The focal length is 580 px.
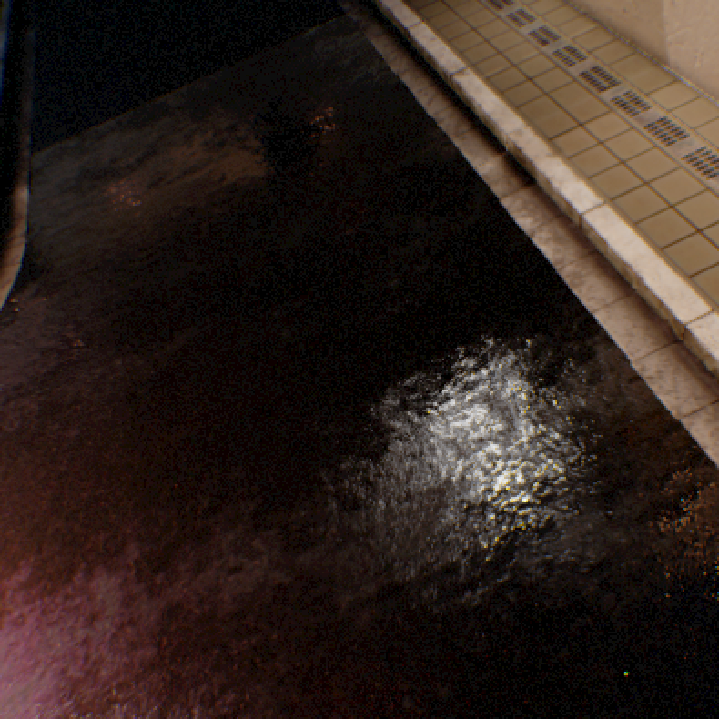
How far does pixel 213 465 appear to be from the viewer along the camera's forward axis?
4.70 metres

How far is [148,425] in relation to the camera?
5172 mm

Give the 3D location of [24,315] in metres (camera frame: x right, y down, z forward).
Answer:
(-3.52, -0.44, 6.68)

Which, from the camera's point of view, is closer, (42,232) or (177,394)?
(177,394)

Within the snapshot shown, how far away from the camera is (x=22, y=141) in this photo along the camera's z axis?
9270 millimetres

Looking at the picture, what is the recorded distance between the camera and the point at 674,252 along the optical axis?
13.9 ft

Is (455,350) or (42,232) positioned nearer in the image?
(455,350)

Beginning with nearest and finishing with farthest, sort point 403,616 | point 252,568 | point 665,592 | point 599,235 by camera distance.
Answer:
1. point 665,592
2. point 403,616
3. point 252,568
4. point 599,235

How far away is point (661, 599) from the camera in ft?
10.2

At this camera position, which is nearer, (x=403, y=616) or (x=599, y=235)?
(x=403, y=616)

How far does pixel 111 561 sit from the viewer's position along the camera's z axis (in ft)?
14.7

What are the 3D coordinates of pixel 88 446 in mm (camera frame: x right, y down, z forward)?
(-2288, 771, 5242)

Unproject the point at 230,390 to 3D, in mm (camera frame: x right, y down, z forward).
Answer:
(-1071, 282, 5113)

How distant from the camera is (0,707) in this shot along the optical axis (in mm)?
4069

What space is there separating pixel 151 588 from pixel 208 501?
699 mm

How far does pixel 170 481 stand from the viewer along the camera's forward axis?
15.5 feet

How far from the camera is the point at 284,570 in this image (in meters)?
3.97

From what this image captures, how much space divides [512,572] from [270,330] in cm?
303

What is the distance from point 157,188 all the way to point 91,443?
11.5 ft

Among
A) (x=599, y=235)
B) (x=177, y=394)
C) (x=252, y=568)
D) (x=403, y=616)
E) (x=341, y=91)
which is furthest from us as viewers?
(x=341, y=91)

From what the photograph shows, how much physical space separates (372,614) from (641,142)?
4.50 m

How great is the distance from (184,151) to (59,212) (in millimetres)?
1709

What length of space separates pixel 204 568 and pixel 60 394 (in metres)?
2.56
